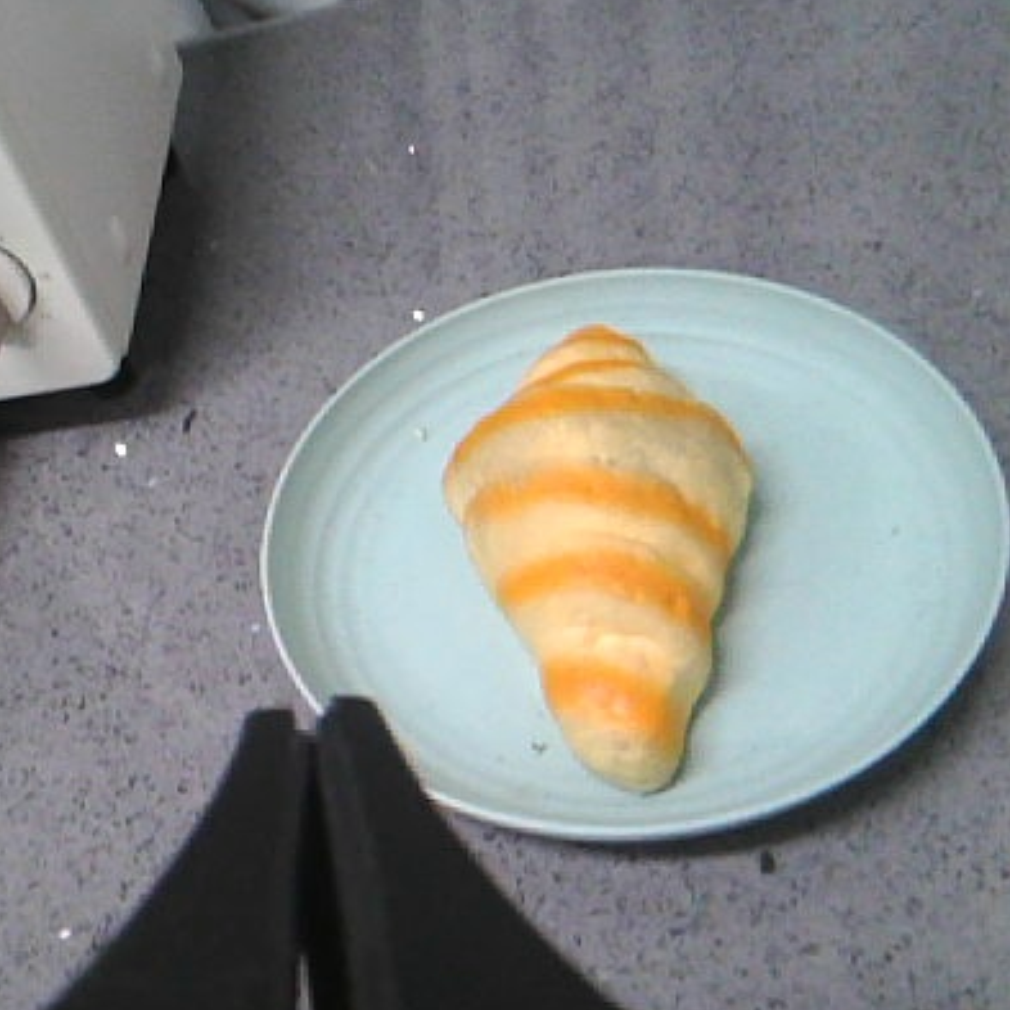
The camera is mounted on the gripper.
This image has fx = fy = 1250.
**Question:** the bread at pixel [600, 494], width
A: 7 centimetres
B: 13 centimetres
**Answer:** A: 7 centimetres

